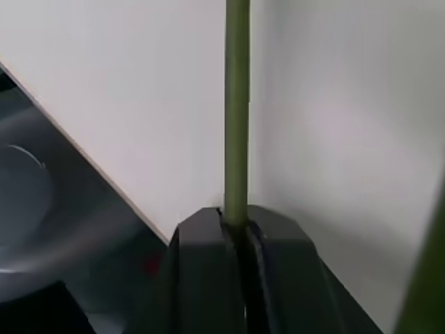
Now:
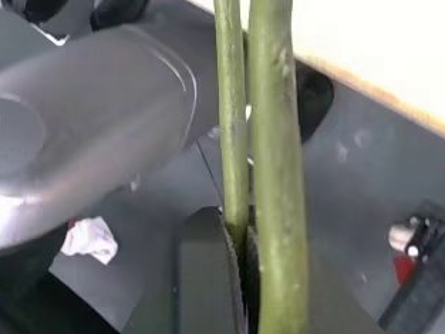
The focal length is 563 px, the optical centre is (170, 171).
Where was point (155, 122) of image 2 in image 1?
hidden
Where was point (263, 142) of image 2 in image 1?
moved
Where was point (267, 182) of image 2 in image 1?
moved
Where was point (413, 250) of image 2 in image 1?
hidden
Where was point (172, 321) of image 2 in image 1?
on the gripper
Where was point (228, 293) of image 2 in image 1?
on the gripper
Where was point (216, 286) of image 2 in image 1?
on the gripper
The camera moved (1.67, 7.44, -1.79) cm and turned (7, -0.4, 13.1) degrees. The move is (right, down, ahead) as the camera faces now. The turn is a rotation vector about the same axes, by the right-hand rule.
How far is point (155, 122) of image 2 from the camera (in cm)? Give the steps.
Match in image 1: hidden, so can't triangulate
Estimated depth ≈ 32.4 cm
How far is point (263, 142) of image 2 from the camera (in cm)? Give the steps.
Match in image 1: it moved, so can't triangulate
Estimated depth ≈ 6.1 cm
